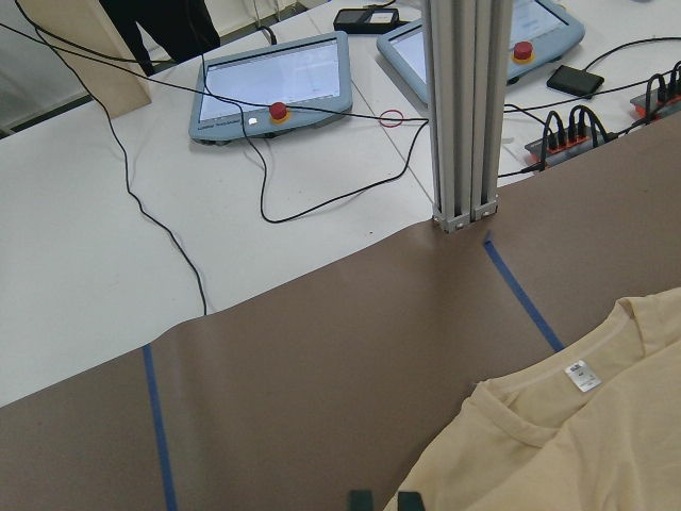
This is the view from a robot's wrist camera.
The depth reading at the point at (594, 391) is 44.2 centimeters.
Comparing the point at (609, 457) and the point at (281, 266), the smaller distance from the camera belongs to the point at (609, 457).
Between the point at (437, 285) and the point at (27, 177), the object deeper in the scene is the point at (27, 177).
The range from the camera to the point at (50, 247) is 83.1 centimeters.
